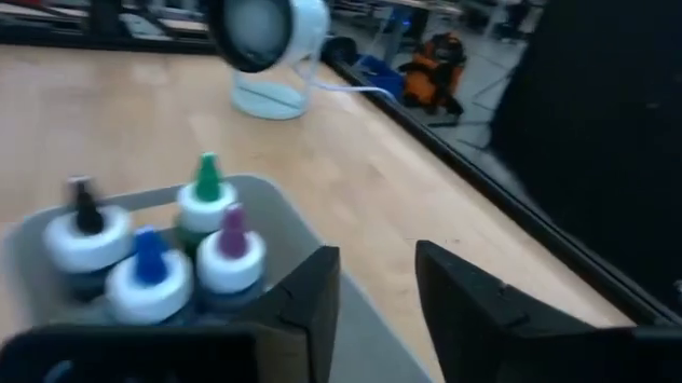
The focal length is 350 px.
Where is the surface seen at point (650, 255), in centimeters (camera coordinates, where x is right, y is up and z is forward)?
(127.2, -26.2, 141.2)

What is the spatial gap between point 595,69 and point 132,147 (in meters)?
2.209

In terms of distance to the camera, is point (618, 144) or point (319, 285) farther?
point (618, 144)

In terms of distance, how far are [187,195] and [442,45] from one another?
2875 millimetres

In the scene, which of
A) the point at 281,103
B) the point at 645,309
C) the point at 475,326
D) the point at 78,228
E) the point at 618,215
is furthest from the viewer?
the point at 618,215

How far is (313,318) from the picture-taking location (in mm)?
62

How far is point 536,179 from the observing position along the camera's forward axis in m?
2.122

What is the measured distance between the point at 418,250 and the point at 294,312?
0.052m

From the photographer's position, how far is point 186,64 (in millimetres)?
551

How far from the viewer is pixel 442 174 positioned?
46.2 centimetres

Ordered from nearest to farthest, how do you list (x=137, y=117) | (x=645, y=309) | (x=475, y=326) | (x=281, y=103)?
(x=475, y=326), (x=645, y=309), (x=137, y=117), (x=281, y=103)

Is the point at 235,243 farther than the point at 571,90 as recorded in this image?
No

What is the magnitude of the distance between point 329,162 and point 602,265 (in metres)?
0.311

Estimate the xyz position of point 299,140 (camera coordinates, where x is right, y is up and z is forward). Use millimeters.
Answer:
(-52, 64, 443)

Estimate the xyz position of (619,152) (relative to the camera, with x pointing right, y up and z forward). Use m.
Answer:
(1.284, 0.178, 1.586)

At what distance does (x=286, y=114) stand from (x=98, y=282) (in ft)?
1.168

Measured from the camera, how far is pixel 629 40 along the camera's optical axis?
1643 millimetres

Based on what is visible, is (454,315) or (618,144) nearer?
(454,315)

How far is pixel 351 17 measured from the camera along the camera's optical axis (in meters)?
4.090

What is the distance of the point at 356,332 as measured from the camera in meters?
0.178

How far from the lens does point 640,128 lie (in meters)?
1.503

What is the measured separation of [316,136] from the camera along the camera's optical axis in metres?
0.464

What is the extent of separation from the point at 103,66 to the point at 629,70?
205.9 cm
